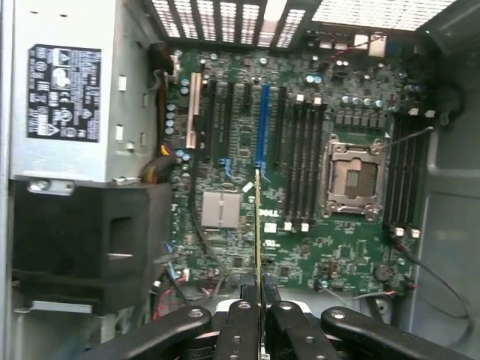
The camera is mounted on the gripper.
<question>Would you mind estimating how wide the motherboard is? Report lengths in m. Return JSON.</question>
<answer>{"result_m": 0.295}</answer>
<question>Which is the closer of the two, the power supply or the processor socket? Return JSON.</question>
<answer>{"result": "power supply"}</answer>
<question>Taking depth into account, what's the distance between the processor socket at (353, 180) and the motherboard at (240, 247)? Report lengths in m. Return JSON.</question>
<answer>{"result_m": 0.161}</answer>
